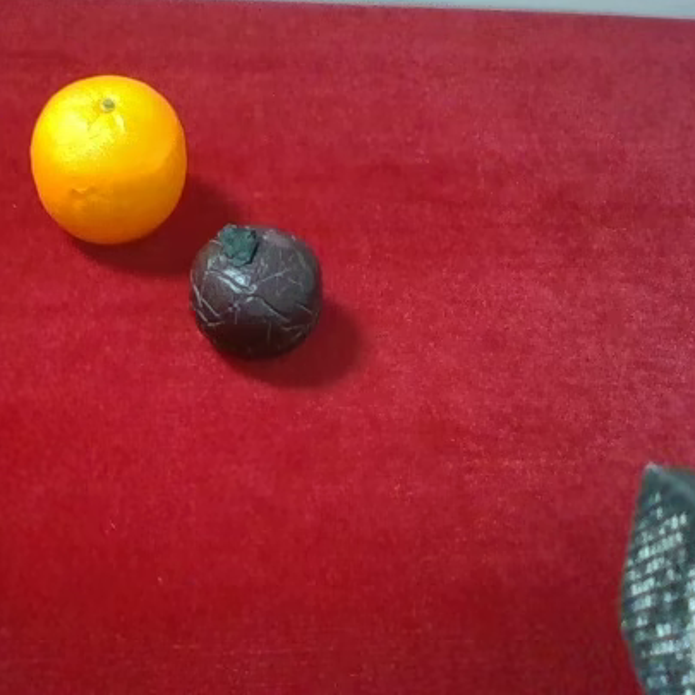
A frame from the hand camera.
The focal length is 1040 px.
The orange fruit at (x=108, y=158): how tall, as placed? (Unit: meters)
0.071

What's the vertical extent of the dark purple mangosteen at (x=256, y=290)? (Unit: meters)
0.053

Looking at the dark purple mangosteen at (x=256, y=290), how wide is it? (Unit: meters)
0.055

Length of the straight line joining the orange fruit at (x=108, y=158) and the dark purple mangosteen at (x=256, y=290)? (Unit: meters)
0.090

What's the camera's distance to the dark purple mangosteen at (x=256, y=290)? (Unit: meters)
0.436

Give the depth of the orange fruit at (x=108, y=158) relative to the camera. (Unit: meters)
0.462

